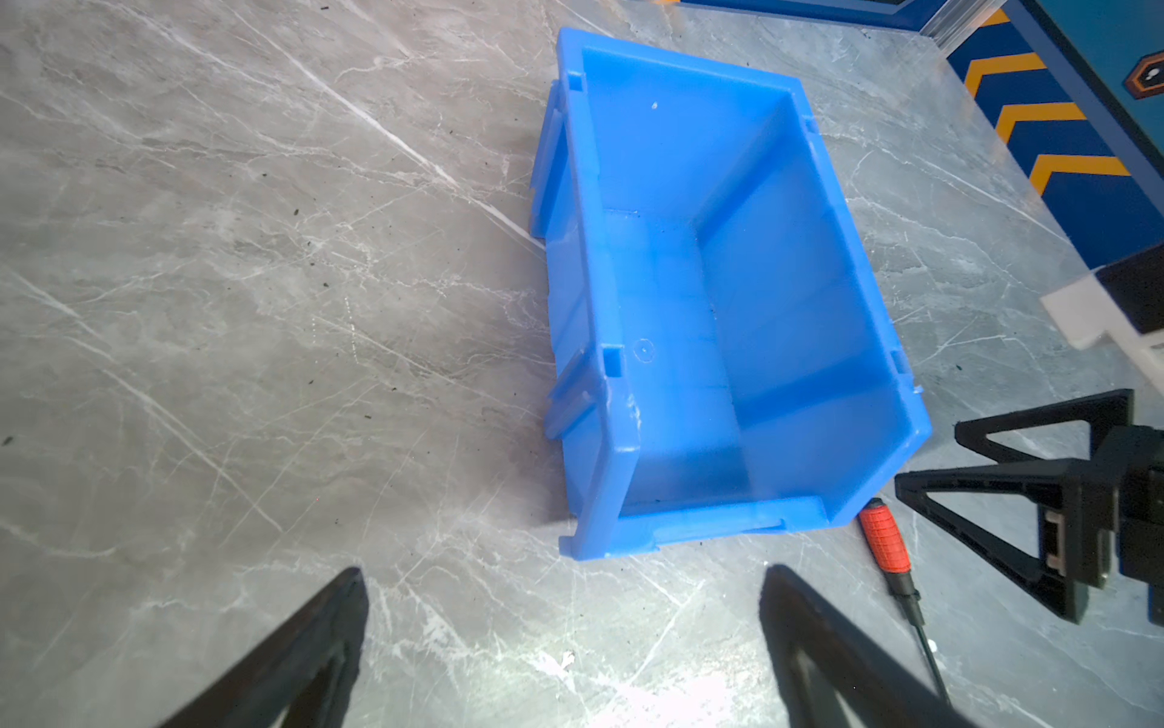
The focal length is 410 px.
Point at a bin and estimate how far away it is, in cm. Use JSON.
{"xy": [644, 157], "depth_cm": 27.3}
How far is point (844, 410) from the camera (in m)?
0.209
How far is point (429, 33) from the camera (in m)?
0.338
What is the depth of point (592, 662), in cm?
21.7
